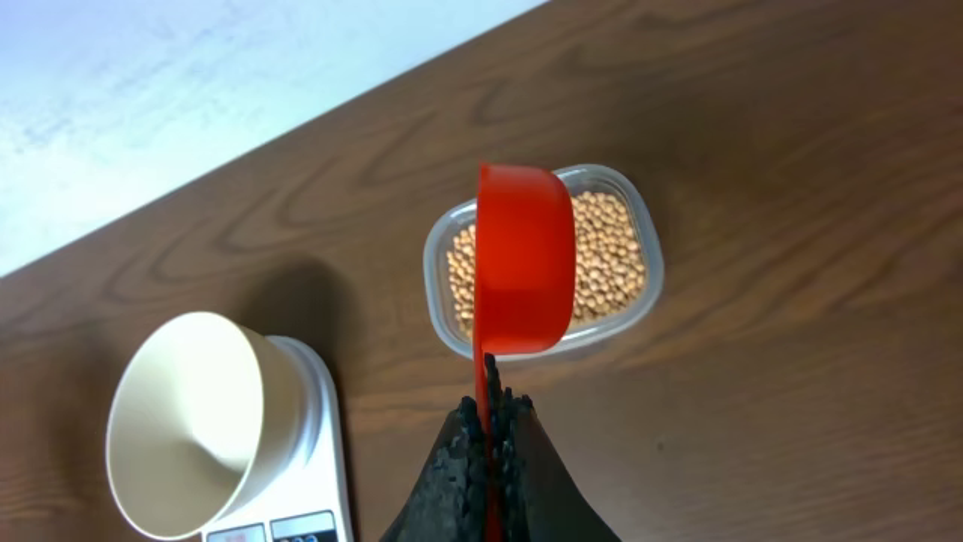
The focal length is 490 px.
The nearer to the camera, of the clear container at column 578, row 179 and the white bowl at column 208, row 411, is the clear container.
